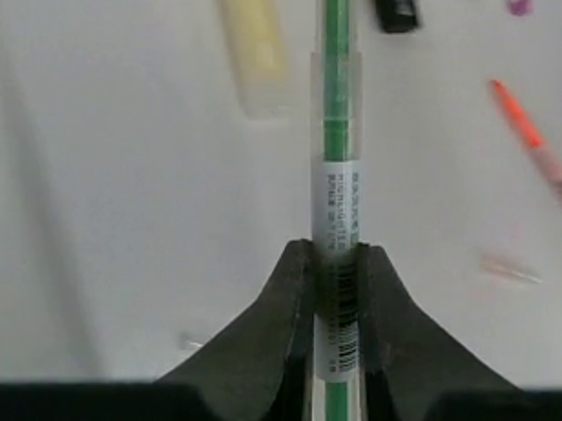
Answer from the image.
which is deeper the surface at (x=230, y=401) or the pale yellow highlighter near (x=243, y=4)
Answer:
That's the pale yellow highlighter near (x=243, y=4).
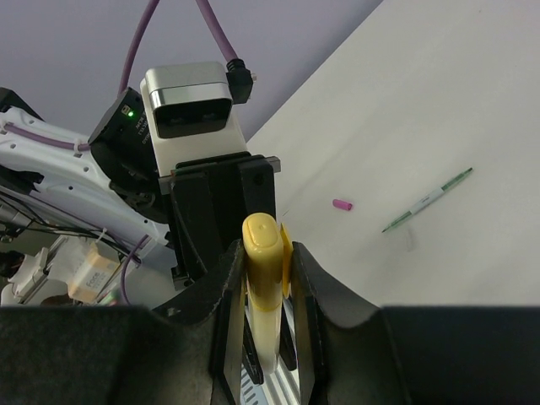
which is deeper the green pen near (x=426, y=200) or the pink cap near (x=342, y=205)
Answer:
That's the pink cap.
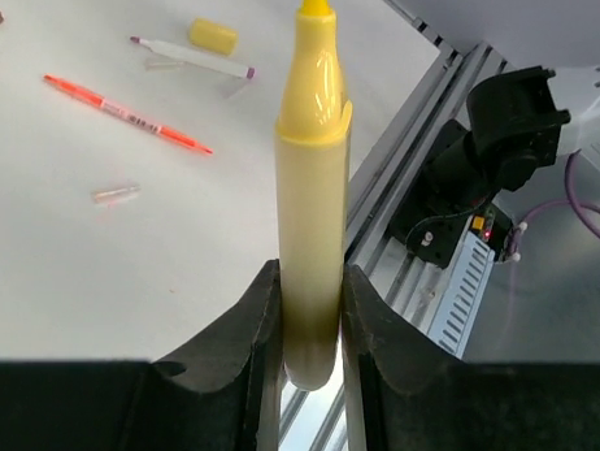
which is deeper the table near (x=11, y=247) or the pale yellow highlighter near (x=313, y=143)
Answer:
That's the table.
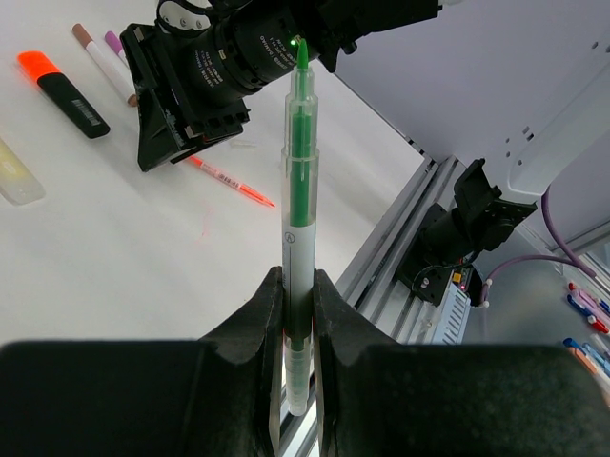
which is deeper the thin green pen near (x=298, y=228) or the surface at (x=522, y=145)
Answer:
That's the surface at (x=522, y=145).
